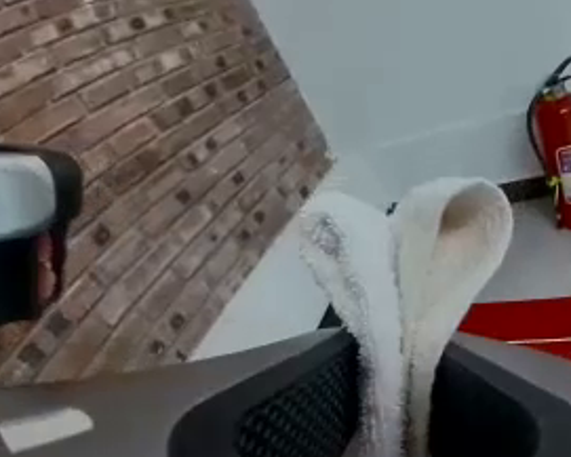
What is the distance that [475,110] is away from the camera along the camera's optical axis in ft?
2.626

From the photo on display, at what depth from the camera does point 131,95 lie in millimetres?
706

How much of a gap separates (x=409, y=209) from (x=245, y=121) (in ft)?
2.989

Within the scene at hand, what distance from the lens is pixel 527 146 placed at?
0.764 meters

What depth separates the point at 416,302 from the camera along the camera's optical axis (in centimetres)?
8.9

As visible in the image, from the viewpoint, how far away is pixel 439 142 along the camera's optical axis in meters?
0.936

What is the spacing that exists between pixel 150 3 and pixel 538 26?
3.365ft

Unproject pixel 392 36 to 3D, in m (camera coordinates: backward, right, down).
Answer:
(-0.796, 0.288, -0.565)

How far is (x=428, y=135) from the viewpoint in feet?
3.100

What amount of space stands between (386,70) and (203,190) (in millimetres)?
644

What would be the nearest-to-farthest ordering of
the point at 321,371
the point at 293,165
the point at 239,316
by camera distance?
the point at 321,371, the point at 239,316, the point at 293,165

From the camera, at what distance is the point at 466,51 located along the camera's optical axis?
2.303 feet

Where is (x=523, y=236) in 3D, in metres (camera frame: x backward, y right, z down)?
(-0.793, 0.708, 0.048)

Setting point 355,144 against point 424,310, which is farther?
point 355,144

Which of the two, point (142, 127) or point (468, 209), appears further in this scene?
point (142, 127)

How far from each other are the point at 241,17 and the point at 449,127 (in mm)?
773

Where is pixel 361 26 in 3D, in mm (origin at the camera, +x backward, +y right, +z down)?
(-829, 197, -609)

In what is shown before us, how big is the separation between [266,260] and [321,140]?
51.3 centimetres

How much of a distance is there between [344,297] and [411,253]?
0.026 m

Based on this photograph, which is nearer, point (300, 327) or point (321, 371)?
point (321, 371)

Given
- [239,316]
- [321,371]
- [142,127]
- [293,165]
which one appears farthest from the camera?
[293,165]

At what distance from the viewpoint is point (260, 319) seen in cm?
87.1

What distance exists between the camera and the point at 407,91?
887mm
